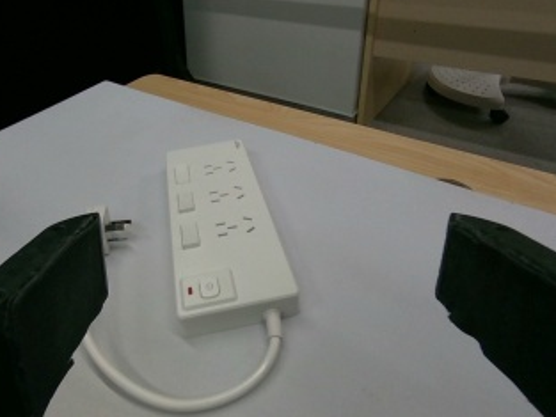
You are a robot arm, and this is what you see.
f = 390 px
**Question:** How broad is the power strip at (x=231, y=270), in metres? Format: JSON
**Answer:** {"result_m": 0.080}

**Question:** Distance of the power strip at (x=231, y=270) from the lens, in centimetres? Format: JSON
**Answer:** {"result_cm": 28.5}

